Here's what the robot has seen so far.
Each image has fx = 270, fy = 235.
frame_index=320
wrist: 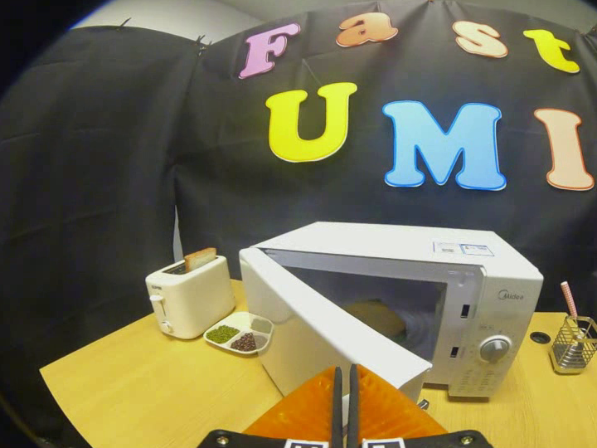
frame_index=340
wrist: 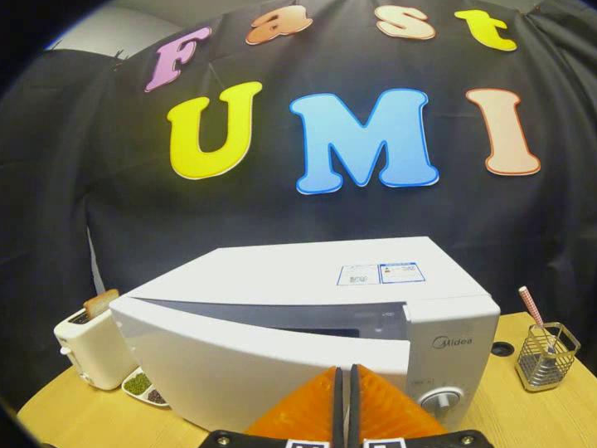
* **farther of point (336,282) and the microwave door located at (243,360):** Point (336,282).
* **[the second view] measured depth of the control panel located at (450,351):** 165 millimetres.
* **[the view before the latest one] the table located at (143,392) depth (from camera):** 338 millimetres.
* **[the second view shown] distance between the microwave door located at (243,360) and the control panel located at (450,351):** 159 millimetres.
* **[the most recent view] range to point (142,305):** 242 millimetres.
